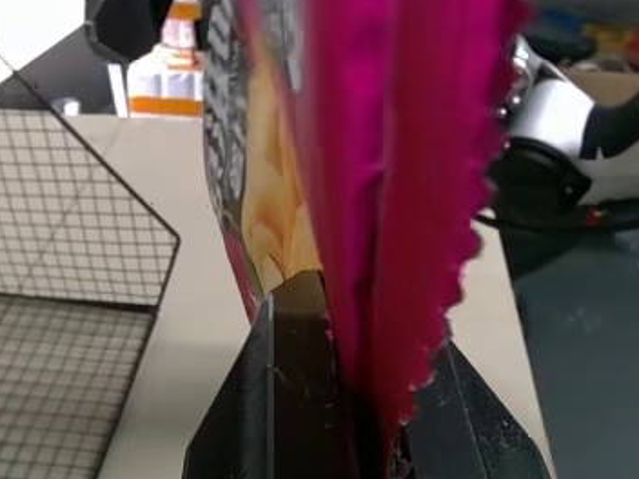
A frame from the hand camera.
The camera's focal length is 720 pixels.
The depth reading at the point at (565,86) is 41.1 cm.
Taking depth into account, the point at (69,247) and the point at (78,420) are 18.5 cm apart.
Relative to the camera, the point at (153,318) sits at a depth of 51.1 cm.
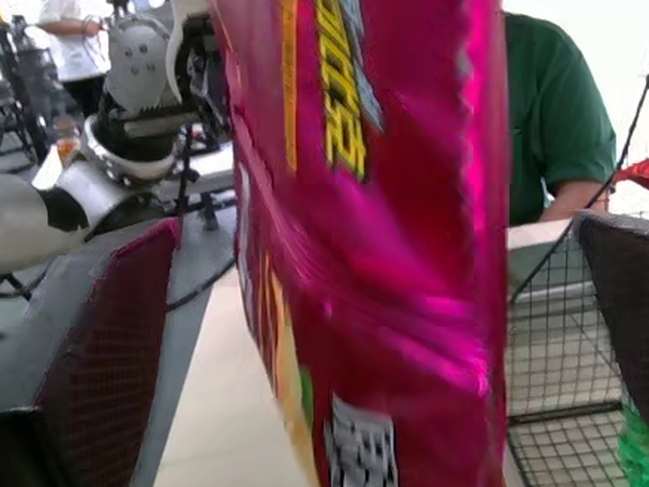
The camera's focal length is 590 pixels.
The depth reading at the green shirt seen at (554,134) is 94.9 cm.
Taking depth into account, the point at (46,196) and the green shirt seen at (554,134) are 80.7 cm apart.
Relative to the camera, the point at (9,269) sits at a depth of 37.3 cm.
